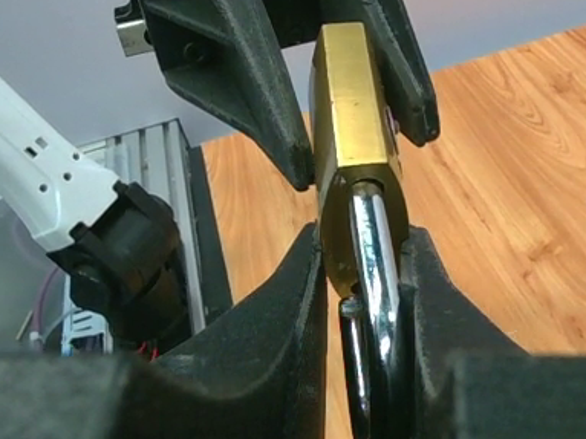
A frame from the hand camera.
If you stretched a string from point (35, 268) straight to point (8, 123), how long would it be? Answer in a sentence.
A straight line from point (35, 268) to point (8, 123) would be 10.7 inches long.
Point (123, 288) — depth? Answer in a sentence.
The camera's distance to point (123, 288) comes out to 21.1 inches.
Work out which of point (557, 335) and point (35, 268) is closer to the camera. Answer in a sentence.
Of point (557, 335) and point (35, 268), the lower depth value goes to point (557, 335).
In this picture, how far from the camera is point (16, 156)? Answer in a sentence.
The depth of point (16, 156) is 19.4 inches.
